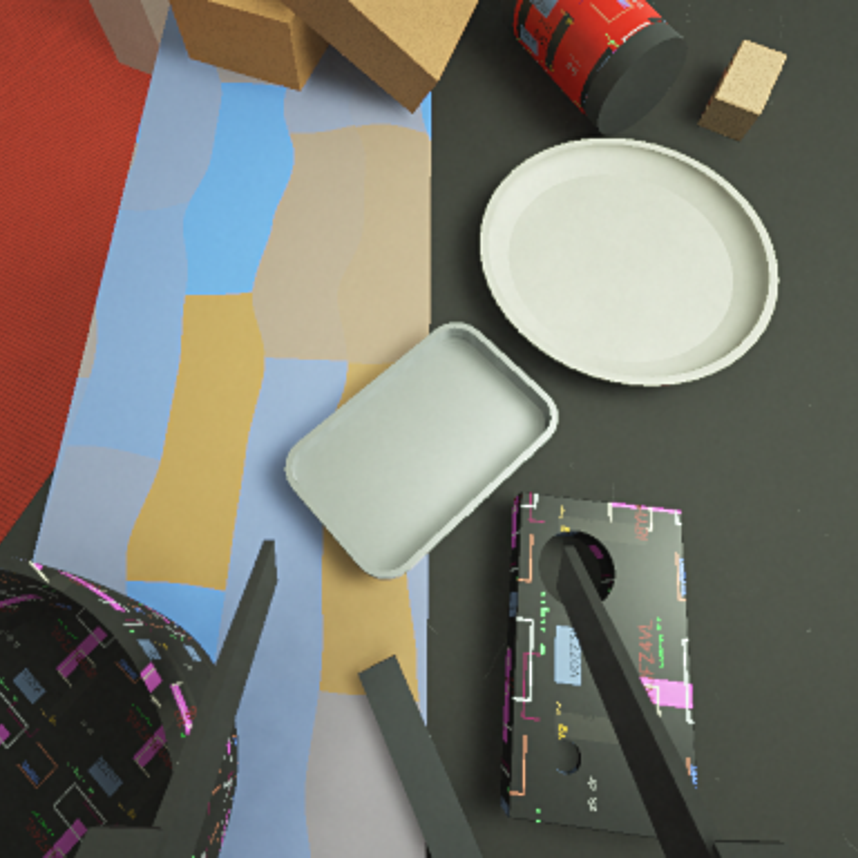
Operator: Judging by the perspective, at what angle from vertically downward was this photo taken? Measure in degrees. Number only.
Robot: 20
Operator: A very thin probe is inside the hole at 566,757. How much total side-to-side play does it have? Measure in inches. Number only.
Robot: 0.5
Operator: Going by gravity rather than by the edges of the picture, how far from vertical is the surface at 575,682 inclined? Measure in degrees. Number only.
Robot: 90
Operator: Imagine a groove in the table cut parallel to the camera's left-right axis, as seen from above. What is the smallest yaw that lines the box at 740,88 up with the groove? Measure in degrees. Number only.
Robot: 62
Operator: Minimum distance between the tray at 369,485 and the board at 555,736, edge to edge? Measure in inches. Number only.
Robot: 0.4
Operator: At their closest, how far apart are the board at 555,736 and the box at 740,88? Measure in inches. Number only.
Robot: 10.9
